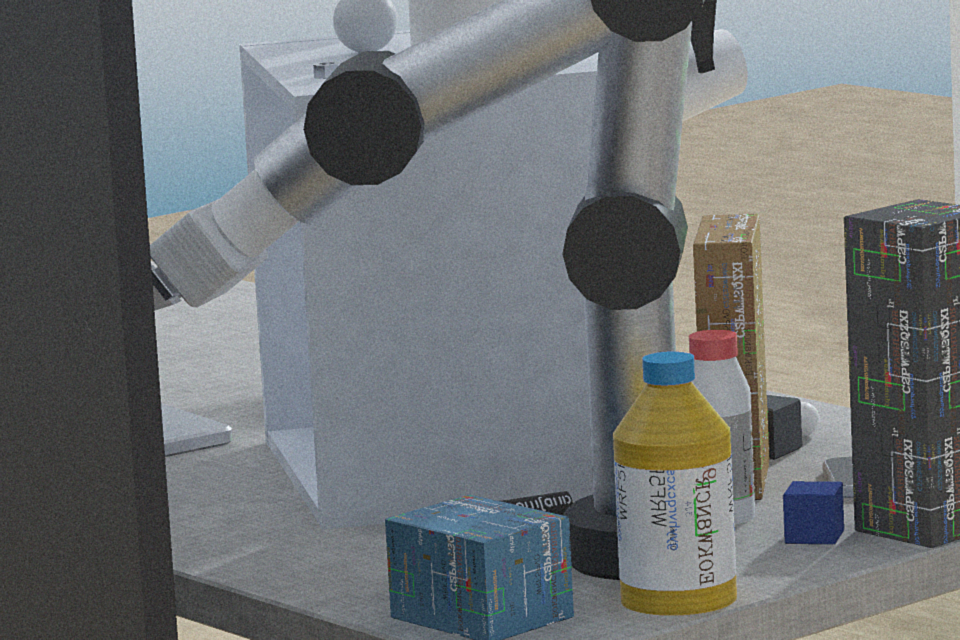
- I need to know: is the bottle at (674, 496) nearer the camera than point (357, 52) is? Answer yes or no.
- Yes
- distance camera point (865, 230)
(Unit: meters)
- 2.47 meters
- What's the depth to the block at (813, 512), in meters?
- 2.50 meters
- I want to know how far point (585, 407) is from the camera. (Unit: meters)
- 2.62 meters
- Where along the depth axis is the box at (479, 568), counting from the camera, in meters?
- 2.33 meters
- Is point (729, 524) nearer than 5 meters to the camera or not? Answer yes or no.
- Yes
